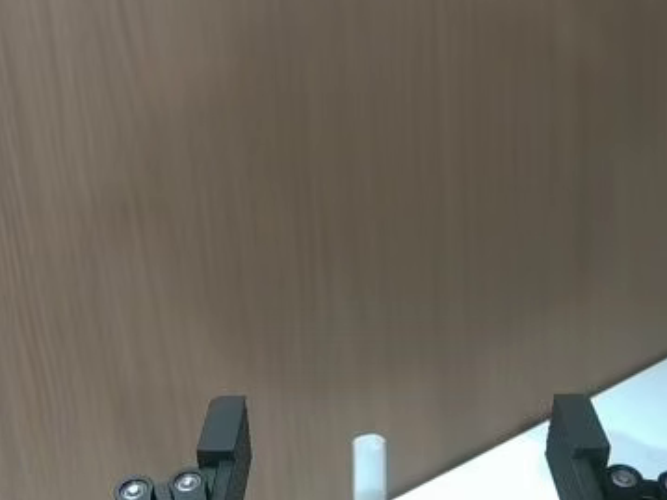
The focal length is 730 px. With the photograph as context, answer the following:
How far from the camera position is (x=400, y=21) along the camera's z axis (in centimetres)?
49.1

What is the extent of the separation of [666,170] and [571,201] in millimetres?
148

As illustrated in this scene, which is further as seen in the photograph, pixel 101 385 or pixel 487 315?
pixel 487 315

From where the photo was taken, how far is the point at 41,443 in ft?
1.297

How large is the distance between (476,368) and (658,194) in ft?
0.907

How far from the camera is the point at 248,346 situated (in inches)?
18.13

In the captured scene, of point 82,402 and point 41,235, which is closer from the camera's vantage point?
point 41,235

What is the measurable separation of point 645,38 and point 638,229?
17.7 centimetres

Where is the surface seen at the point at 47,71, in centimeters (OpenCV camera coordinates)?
(-14.1, -8.8, 37.2)

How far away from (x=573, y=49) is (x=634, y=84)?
9.4 cm

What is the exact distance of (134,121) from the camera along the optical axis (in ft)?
1.312

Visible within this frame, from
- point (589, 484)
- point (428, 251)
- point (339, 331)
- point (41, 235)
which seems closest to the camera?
point (589, 484)

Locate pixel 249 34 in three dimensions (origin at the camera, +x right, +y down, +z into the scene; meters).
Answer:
(-0.048, -0.125, 0.431)

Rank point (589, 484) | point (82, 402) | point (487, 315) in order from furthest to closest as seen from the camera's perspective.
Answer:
point (487, 315) → point (82, 402) → point (589, 484)

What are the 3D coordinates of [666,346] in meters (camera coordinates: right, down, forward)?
(0.351, 0.102, 0.750)

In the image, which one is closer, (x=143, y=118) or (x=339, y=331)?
(x=143, y=118)

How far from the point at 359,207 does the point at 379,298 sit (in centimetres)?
6.8

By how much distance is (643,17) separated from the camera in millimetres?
645

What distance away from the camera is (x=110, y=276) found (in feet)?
1.327

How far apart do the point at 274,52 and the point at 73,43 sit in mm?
116

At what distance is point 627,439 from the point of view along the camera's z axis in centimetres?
59.9

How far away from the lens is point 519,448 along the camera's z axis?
1.960 feet

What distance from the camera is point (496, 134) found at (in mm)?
560
